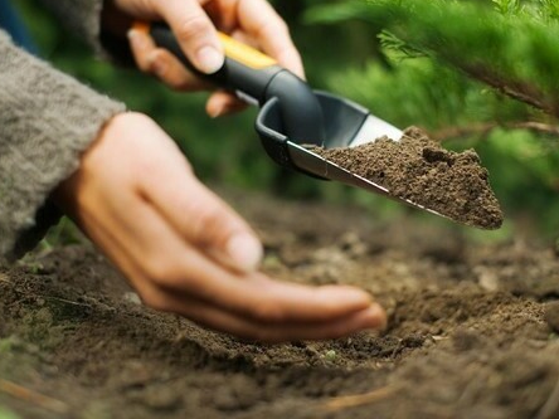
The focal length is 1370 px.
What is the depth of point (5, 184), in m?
0.779
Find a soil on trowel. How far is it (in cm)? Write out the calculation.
Pixel: (426, 175)
Endpoints: (310, 147), (499, 205)
Apparent size = √((499 - 310)² + (205 - 147)²) = 198 px
Actual size ≈ 11.9 cm
Distance from the camera = focal length · actual size / apparent size = 1370 · 11.9 / 198 = 82.3 cm
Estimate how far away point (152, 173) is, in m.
0.739
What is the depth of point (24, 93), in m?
0.789
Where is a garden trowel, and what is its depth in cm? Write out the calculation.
Pixel: (292, 112)
Endpoints: (139, 24), (443, 215)
Apparent size = √((443 - 139)² + (215 - 24)²) = 359 px
Actual size ≈ 24.6 cm
Distance from the camera = focal length · actual size / apparent size = 1370 · 24.6 / 359 = 93.9 cm
